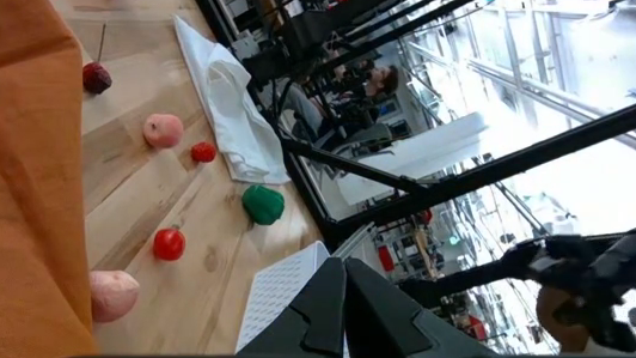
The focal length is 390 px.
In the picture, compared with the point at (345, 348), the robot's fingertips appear higher.
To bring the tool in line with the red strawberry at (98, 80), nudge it left.
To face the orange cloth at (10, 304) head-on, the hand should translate 5.3 in left and 1.3 in down.
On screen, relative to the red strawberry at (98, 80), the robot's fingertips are lower.
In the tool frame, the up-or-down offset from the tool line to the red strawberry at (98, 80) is 1.9 in up.
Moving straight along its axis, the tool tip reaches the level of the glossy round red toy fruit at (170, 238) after 7.1 in.
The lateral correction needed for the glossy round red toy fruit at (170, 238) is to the left.
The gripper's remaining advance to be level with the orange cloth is 1.4 in.
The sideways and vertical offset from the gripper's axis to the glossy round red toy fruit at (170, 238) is 4.9 in left and 2.7 in down.
